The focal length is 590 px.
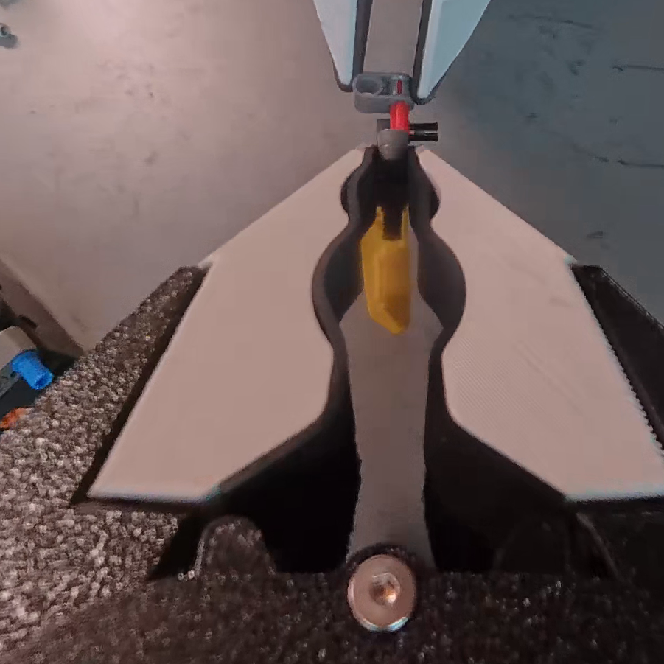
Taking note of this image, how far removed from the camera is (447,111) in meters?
0.18

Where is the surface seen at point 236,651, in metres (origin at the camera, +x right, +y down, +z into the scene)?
(-0.007, 0.025, 0.056)

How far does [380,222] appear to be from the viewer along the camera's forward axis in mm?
141

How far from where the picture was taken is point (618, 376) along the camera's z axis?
77 mm

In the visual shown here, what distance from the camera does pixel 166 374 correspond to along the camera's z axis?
8.3 centimetres

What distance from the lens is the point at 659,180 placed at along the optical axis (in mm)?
167

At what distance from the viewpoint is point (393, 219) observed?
0.14 m

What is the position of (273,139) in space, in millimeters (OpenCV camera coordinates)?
(-19, -66, 192)

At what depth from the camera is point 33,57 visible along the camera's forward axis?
214mm

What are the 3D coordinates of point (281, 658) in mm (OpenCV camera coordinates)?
(-3, 25, 55)

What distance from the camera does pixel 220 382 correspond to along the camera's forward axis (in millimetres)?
82

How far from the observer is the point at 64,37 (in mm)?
214
